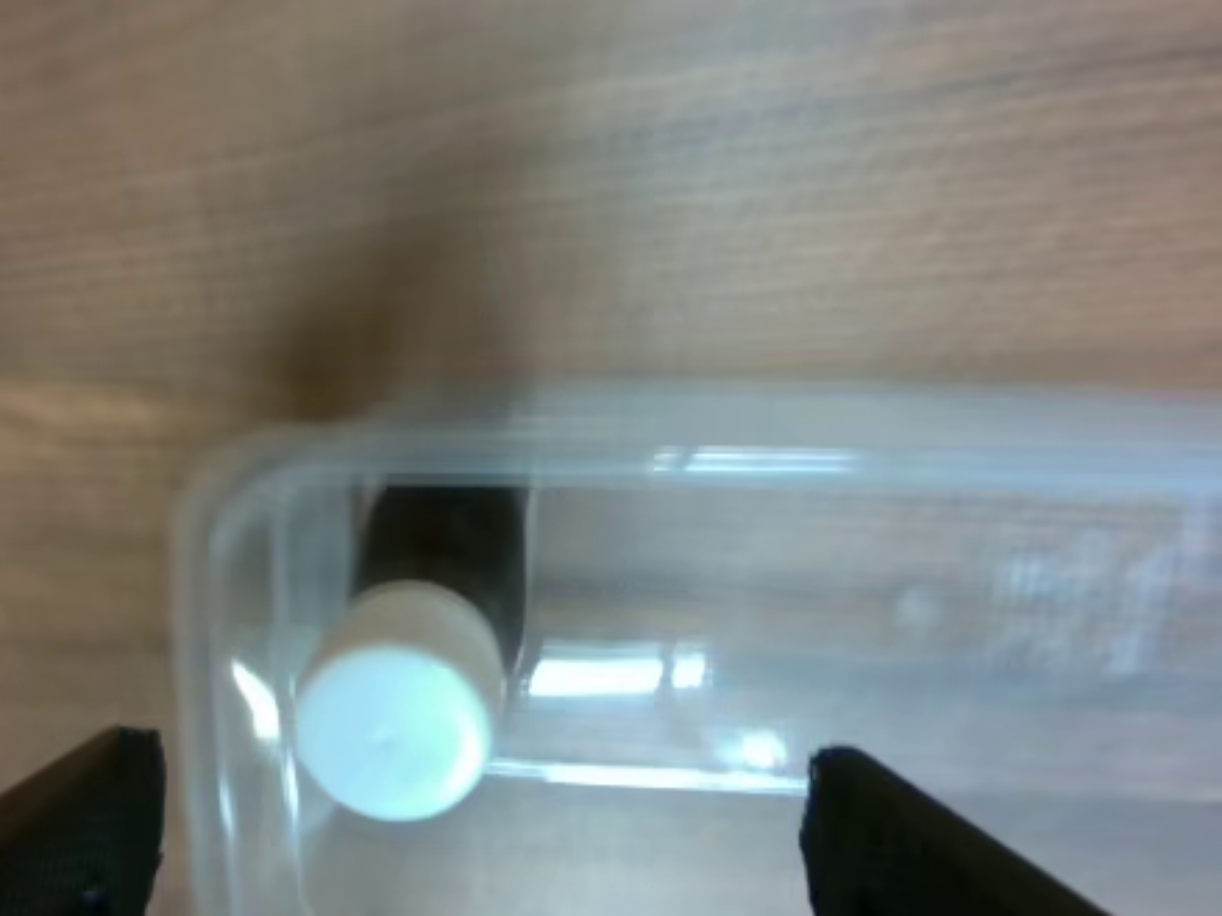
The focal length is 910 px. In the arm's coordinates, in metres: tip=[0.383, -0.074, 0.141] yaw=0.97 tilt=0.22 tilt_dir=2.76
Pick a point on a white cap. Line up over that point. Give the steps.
White cap: pixel (405, 680)
Where the gripper would land: (485, 648)
Gap right in the image: about -0.011 m
Gap up in the image: about -0.003 m
Image right, in the arm's axes = (cos(yaw), sin(yaw)) = (cos(0.97), sin(0.97)) = (0.565, 0.825)
Image up, in the arm's axes = (-sin(yaw), cos(yaw)) = (-0.825, 0.565)
Move = gap right * image right + gap up * image up = -0.011 * (0.565, 0.825) + (-0.003) * (-0.825, 0.565) = (-0.004, -0.011) m
Goal = tip + move = (0.383, -0.074) + (-0.004, -0.011) = (0.379, -0.085) m
Distance to move = sqrt((-0.004)^2 + (-0.011)^2) = 0.012 m
Already lined up (within 0.02 m)? 0.012 < 0.02, so yes
